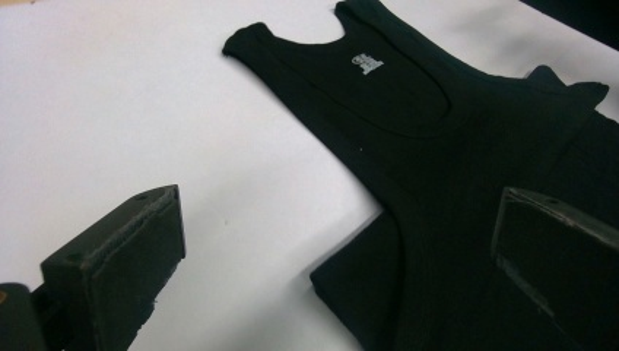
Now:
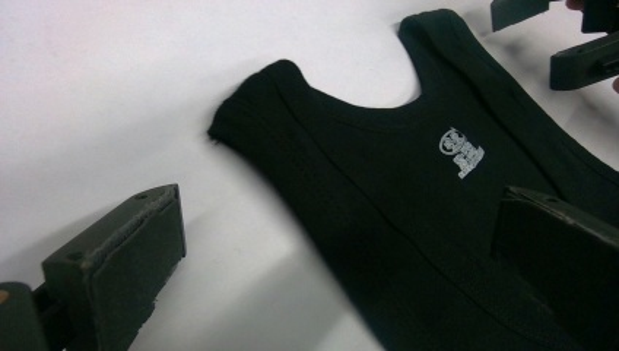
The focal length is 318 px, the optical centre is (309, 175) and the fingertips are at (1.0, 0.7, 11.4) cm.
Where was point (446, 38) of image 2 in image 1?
[364, 10]
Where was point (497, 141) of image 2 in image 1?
[394, 58]
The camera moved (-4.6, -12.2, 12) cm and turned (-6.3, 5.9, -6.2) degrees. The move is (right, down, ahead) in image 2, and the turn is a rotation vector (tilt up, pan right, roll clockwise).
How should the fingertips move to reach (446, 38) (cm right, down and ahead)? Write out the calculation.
Match in image 1: (364, 10)
Lens distortion: small
With the camera's turn undone = (364, 10) rotated by (6.3, -5.9, 6.2) degrees = (353, -28)
Disparity in x = 353 - 446 = -93 px
Pixels from centre = 353 - 309 = 44 px
Depth = (focal length × move right - pixels from centre × move ahead) / disparity = (318 × (-4.6) - 44 × 12) / (-93) = (-1462.8 - 528) / (-93) = -1990.8 / (-93) = 21.4 cm
Right of the camera = (x - centre x) × depth / focal length = (446 - 309) × 21.4 / 318 = 9.2 cm
Down from the camera = (y - centre y) × depth / focal length = (38 - 175) × 21.4 / 318 = -9.2 cm
Offset = (right, down, depth) - fingertips = (9.2, -9.2, 21.4) - (1.0, 0.7, 11.4) = (8.2, -9.9, 10.0) cm
If I closed now, would that point be between the fingertips? no
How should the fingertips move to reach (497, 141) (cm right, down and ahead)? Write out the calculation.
Match in image 1: (394, 58)
Lens distortion: small
With the camera's turn undone = (394, 58) rotated by (6.3, -5.9, 6.2) degrees = (377, 29)
Disparity in x = 377 - 497 = -120 px
Pixels from centre = 377 - 309 = 68 px
Depth = (focal length × move right - pixels from centre × move ahead) / disparity = (318 × (-4.6) - 68 × 12) / (-120) = (-1462.8 - 816) / (-120) = -2278.8 / (-120) = 19.0 cm
Right of the camera = (x - centre x) × depth / focal length = (497 - 309) × 19.0 / 318 = 11.2 cm
Down from the camera = (y - centre y) × depth / focal length = (141 - 175) × 19.0 / 318 = -2.0 cm
Offset = (right, down, depth) - fingertips = (11.2, -2.0, 19.0) - (1.0, 0.7, 11.4) = (10.2, -2.7, 7.6) cm
If I closed now, would that point be between the fingertips? no
